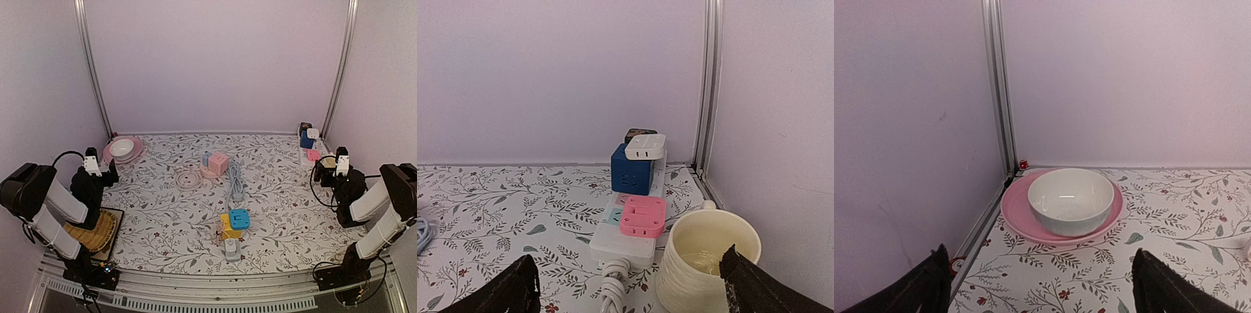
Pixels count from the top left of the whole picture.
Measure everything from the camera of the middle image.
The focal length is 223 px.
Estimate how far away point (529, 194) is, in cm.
38.1
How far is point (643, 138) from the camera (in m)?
0.339
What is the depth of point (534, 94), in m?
0.439
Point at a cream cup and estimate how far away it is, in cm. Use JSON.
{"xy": [710, 267], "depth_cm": 23.2}
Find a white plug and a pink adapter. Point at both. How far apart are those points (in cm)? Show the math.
White plug: pixel (646, 146), depth: about 30.7 cm
Pink adapter: pixel (643, 216), depth: about 27.0 cm
Gap in the image plane: about 8.8 cm
Depth gap = 30.7 - 27.0 = 3.7 cm
Distance = sqrt(gap in the image plane^2 + depth gap^2) = sqrt(8.8^2 + 3.7^2) = 9.5 cm
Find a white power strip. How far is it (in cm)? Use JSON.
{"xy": [623, 243], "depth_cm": 25.1}
